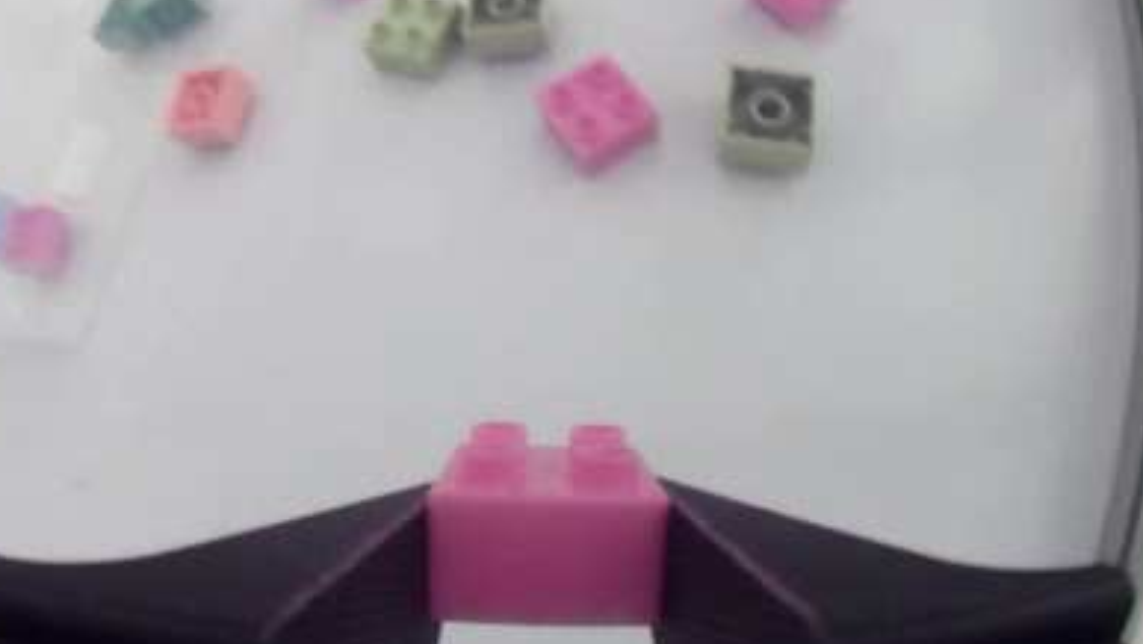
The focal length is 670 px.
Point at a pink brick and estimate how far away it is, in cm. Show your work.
Pixel: (603, 116)
Endpoints: (556, 138), (637, 89)
Apparent size = sqrt((637 - 556)^2 + (138 - 89)^2) = 95 px
Physical size: about 3.3 cm
Distance = focal length * physical size / apparent size = 670 * 3.3 / 95 = 23.3 cm
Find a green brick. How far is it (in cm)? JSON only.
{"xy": [412, 36], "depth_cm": 24.3}
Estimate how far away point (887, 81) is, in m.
0.23
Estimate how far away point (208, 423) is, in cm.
24.0
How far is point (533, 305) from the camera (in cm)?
22.9
